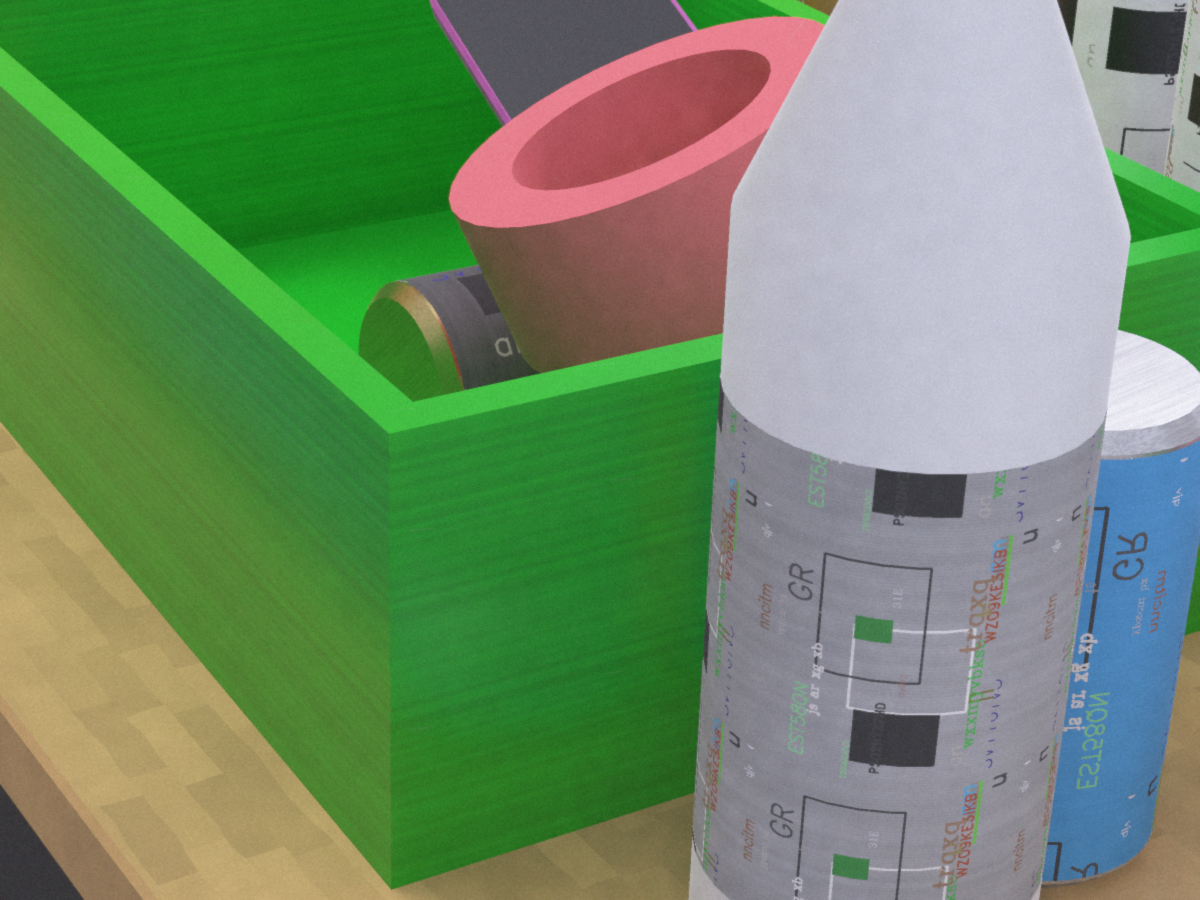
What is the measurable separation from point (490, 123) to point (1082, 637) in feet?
1.494

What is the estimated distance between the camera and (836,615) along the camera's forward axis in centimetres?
48.6

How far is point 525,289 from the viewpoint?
66.8 centimetres

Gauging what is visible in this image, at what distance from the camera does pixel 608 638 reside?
0.599 metres

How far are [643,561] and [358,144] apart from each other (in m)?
0.385

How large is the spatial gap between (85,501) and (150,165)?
0.635 ft

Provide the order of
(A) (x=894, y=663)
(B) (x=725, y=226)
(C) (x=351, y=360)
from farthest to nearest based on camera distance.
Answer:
(B) (x=725, y=226)
(C) (x=351, y=360)
(A) (x=894, y=663)

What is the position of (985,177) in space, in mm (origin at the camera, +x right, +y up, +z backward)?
(68, 48, -451)

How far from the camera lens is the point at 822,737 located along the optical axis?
499 millimetres

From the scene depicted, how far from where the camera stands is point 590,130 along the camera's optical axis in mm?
724

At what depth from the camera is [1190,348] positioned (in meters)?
0.664

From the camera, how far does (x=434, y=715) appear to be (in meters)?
0.581

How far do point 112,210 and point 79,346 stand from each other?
63 mm

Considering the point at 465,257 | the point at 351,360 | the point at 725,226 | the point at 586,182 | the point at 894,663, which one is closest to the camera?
the point at 894,663

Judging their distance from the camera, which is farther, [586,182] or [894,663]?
[586,182]

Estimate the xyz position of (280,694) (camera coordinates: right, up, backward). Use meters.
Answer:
(-0.080, -0.061, -0.634)

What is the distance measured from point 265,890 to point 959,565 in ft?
0.670

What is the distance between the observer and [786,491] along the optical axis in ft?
1.579

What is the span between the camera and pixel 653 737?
0.620 metres

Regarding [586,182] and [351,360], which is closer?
[351,360]

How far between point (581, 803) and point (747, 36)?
8.91 inches

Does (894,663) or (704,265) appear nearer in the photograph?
(894,663)

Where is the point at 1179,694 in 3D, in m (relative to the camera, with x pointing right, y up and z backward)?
(0.156, -0.066, -0.685)
